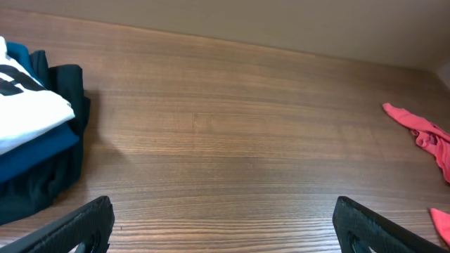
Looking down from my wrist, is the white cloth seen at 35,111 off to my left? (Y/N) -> Y.
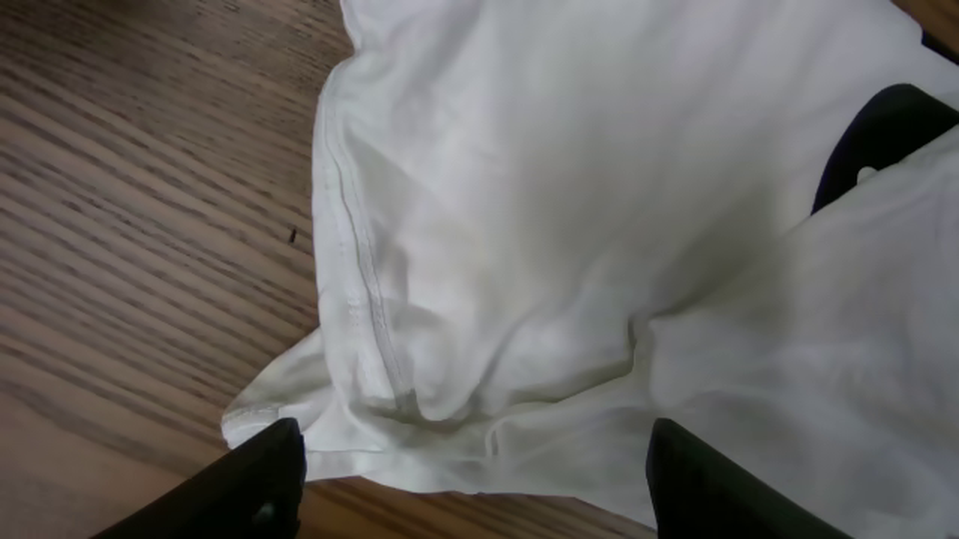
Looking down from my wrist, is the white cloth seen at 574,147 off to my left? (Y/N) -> N.
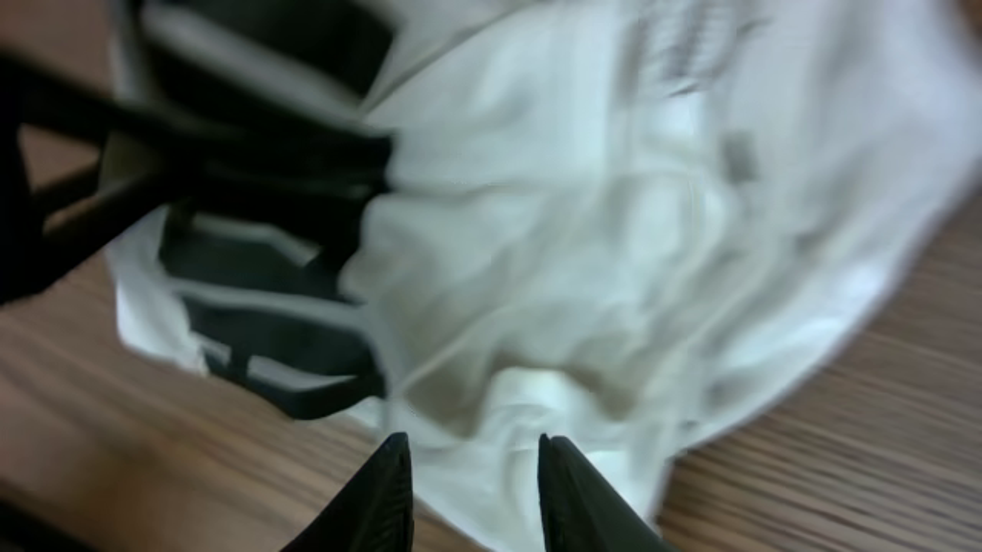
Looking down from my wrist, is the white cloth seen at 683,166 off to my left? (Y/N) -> N.
